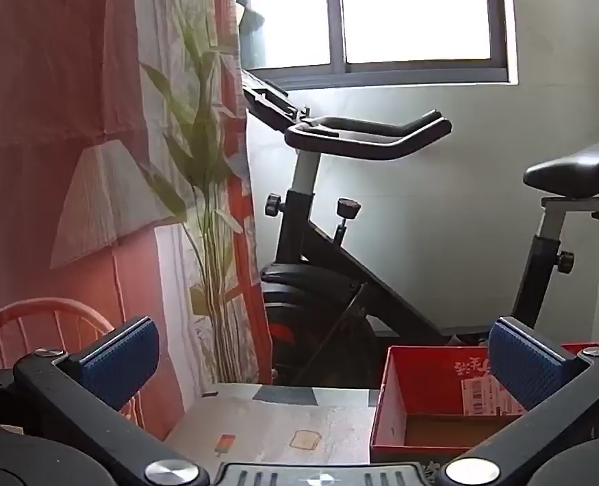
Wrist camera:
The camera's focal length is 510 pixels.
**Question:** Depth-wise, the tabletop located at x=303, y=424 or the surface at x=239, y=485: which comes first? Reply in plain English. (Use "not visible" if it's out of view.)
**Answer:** The surface at x=239, y=485, by the look of it.

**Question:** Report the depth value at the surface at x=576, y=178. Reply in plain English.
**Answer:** I'd say 972 millimetres.

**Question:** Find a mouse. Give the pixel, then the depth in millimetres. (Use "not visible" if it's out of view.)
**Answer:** not visible

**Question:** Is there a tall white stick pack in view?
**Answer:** no

